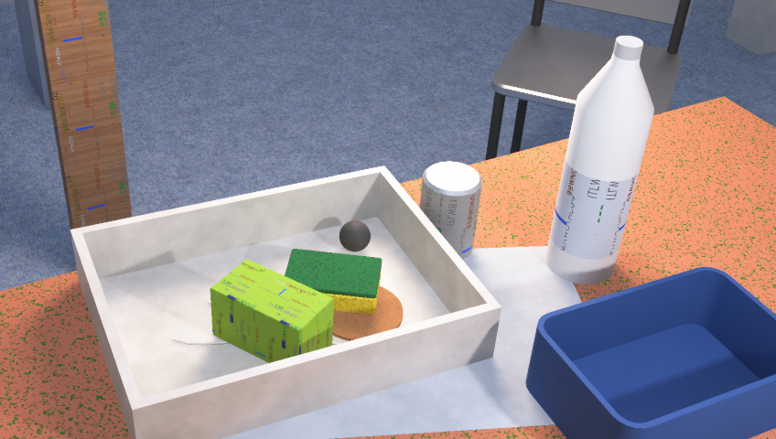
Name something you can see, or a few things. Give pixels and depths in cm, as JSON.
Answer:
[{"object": "sponge", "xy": [339, 278], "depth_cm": 113.3}, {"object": "box", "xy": [270, 314], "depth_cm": 102.1}]

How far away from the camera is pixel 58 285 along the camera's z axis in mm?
1151

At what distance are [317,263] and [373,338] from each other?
18.1 cm

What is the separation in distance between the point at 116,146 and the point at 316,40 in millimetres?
1451

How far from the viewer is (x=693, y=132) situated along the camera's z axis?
5.070ft

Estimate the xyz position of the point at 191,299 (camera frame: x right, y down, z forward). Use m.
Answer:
(-0.231, 0.094, 1.141)

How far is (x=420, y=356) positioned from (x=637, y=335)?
0.269 metres

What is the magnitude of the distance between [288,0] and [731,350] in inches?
120.18

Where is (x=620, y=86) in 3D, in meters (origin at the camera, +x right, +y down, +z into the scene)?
(0.257, -0.147, 1.073)

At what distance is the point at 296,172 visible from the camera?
9.447 feet

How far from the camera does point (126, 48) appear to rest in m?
3.462

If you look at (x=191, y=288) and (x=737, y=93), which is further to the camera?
(x=737, y=93)

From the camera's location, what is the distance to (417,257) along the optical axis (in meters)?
1.204

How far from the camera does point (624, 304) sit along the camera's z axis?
3.543 feet

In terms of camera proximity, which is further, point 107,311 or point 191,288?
point 191,288

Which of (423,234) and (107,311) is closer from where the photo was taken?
(107,311)

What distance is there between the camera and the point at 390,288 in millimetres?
1180

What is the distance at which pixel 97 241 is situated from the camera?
112.9 cm
